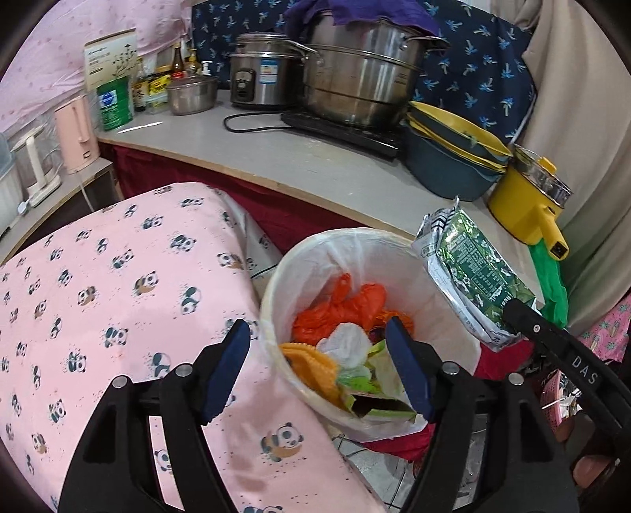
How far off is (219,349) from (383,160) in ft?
1.627

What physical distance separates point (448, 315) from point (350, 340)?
136mm

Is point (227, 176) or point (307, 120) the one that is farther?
point (307, 120)

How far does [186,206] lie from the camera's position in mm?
329

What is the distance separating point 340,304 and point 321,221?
0.461 ft

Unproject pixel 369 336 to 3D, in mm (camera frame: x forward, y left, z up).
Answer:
(336, -78, -117)

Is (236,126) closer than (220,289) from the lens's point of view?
No

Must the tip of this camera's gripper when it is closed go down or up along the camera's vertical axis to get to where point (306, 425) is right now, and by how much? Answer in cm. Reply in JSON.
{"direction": "down", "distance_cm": 10.7}

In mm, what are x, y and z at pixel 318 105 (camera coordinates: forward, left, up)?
(475, -5, 340)

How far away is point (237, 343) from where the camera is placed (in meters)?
0.096

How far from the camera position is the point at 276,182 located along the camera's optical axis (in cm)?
35.7

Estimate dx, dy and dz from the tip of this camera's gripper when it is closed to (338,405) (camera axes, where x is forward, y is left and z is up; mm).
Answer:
(51, -19, -95)

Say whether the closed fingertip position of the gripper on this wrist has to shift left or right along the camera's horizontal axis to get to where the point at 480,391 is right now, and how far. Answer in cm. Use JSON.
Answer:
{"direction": "right", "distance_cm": 5.7}

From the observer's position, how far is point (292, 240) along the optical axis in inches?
21.21

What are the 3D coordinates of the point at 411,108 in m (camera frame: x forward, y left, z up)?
(0.386, -0.186, 0.289)

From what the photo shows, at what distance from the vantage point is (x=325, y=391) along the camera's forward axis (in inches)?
7.75

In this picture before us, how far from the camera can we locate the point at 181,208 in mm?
323

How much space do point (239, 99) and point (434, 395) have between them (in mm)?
783

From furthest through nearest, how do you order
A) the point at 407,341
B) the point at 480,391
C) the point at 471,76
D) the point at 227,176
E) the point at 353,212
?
the point at 471,76 > the point at 227,176 > the point at 353,212 > the point at 407,341 > the point at 480,391

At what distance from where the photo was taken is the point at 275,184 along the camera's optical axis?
1.175ft

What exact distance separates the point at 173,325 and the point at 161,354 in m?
0.034

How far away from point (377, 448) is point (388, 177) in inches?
33.49

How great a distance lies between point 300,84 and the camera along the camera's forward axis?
2.013 ft

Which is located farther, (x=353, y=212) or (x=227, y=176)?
(x=227, y=176)

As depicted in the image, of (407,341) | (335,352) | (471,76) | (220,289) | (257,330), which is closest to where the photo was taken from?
(407,341)

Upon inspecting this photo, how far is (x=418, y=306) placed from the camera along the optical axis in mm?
341

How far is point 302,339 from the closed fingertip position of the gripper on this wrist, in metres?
0.227
